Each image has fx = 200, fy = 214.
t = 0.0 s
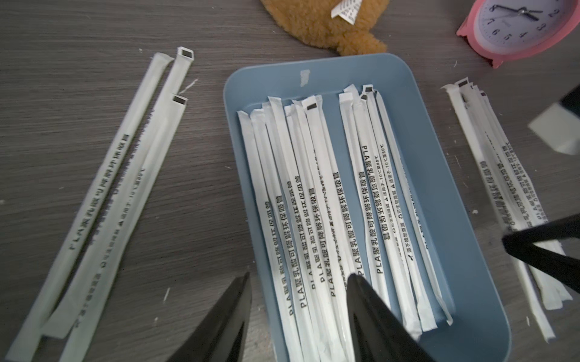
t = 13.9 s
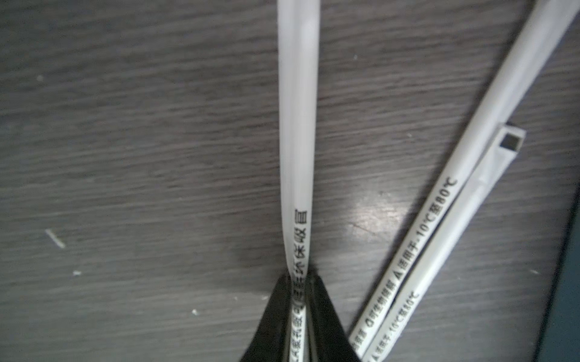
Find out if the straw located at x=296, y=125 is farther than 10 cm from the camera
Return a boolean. false
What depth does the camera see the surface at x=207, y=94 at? approximately 6.9 cm
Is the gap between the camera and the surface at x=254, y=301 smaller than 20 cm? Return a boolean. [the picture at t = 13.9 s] true
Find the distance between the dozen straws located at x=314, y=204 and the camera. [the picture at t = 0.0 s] approximately 18.5 cm
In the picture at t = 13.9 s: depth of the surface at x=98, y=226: approximately 8.5 cm
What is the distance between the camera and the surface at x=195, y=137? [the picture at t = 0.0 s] approximately 19.0 cm
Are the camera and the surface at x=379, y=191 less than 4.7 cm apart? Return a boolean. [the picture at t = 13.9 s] false
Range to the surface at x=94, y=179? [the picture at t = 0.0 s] approximately 16.6 cm
